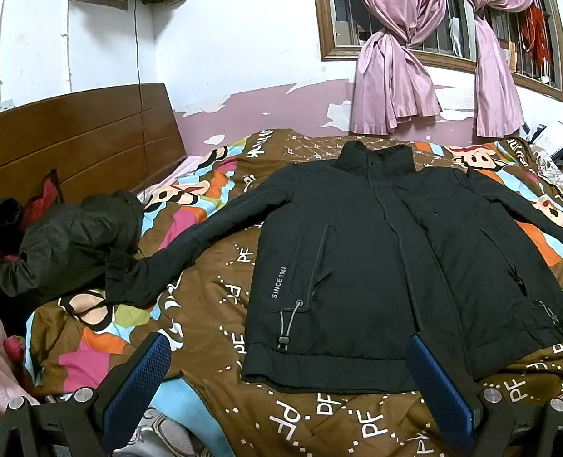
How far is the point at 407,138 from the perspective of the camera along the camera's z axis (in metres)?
1.368

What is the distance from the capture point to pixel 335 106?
136.9cm

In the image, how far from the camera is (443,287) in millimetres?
312

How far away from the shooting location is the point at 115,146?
951 mm

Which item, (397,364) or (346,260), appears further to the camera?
(346,260)

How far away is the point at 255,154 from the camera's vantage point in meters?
1.095

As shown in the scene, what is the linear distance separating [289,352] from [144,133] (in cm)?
124.6

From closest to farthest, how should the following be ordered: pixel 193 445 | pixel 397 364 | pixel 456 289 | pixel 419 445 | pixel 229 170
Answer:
pixel 193 445 → pixel 419 445 → pixel 397 364 → pixel 456 289 → pixel 229 170

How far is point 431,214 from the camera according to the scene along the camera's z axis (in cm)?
48.8

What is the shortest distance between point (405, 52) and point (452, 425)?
1577mm

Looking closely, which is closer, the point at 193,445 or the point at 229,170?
the point at 193,445

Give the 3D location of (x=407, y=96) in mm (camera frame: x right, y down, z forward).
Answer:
(626, -680, 1196)

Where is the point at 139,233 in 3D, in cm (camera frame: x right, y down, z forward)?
(-33.8, 0.6, 60.6)

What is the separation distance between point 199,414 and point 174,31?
1.770 m

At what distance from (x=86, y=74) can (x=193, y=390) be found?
4.168ft

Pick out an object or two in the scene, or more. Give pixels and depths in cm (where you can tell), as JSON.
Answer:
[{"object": "wooden headboard", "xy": [39, 149]}, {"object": "black zip jacket", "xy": [375, 267], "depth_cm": 34.1}]

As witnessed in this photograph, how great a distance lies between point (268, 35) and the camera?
1.224 m

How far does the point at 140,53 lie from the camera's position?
1135 millimetres
